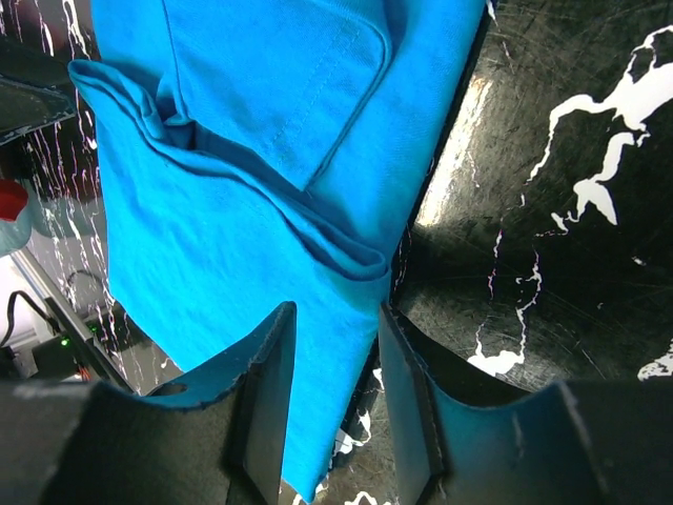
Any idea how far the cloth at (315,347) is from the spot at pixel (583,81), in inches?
about 5.5 in
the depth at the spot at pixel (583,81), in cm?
about 9.9 cm
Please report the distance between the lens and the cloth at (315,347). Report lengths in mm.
about 185 mm
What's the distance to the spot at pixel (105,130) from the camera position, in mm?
about 248 mm
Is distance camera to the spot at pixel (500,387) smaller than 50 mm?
no
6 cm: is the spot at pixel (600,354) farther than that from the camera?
yes
